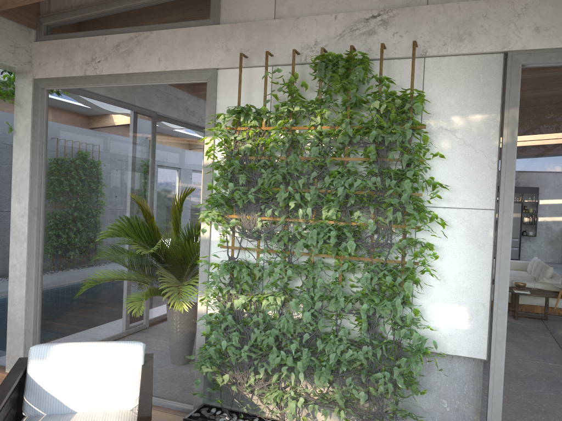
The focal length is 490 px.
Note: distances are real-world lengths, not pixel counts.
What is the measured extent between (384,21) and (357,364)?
224 centimetres

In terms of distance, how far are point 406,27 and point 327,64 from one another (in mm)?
566

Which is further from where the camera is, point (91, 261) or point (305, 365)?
point (91, 261)

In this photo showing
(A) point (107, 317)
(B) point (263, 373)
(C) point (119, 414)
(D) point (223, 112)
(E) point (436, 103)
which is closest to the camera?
(C) point (119, 414)

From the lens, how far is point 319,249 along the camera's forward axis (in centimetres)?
330

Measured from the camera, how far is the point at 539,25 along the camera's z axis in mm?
2890

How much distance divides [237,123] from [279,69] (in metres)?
0.48

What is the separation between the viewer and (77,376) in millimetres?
2843

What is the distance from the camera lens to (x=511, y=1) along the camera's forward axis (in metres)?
2.94

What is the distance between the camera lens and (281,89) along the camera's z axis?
3.29m

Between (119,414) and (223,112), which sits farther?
(223,112)

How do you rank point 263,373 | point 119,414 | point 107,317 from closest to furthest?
1. point 119,414
2. point 263,373
3. point 107,317

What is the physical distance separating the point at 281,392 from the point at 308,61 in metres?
2.29

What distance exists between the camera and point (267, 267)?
3553 mm

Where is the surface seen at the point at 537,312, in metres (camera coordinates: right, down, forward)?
(1.56, 0.62, 2.95)

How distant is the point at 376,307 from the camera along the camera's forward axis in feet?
10.2

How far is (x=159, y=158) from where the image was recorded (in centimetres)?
390

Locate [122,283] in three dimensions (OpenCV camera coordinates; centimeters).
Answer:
(-131, 60, 403)

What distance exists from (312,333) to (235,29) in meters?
2.26

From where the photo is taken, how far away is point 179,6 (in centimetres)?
383

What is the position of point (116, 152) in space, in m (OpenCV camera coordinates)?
(-1.37, -0.48, 4.05)

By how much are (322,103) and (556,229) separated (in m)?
1.62

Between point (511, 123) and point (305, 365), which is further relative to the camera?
point (305, 365)
